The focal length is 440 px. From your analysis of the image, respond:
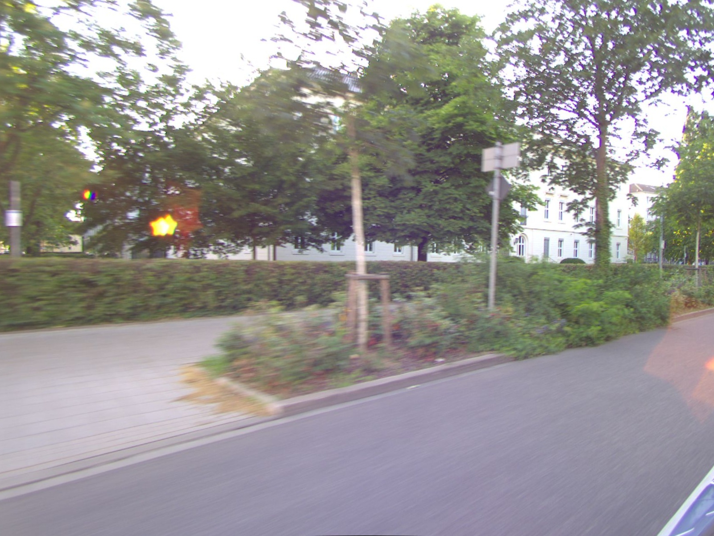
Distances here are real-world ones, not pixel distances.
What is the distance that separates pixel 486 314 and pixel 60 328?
25.6 ft

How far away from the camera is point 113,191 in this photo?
59.3 feet

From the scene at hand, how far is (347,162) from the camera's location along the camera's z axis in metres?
6.33

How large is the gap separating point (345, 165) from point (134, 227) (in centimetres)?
1441

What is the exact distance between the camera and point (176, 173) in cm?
1586

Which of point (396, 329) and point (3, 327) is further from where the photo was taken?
point (3, 327)

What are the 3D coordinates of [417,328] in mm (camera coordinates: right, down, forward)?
(901, 858, 6582)

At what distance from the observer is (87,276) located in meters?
8.81

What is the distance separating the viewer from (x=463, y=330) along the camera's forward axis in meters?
7.53

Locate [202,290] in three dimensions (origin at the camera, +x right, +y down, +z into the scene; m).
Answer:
(-3.65, 0.50, 10.65)

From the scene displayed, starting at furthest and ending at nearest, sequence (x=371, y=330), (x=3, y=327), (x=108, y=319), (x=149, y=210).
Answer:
(x=149, y=210)
(x=108, y=319)
(x=3, y=327)
(x=371, y=330)

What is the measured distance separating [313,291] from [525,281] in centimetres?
564

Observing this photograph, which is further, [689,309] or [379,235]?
[379,235]

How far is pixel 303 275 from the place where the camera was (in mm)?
11947

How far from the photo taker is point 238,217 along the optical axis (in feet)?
56.4

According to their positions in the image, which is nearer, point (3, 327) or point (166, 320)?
point (3, 327)

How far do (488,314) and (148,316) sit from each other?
7103 mm

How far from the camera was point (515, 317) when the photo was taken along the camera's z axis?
7870mm

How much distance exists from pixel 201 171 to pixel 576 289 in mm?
14769

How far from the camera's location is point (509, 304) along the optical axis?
8.56 meters

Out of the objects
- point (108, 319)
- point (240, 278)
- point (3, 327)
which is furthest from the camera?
point (240, 278)

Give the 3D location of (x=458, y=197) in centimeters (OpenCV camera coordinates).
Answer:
(410, -272, 1765)

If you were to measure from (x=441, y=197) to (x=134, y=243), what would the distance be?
13371 mm
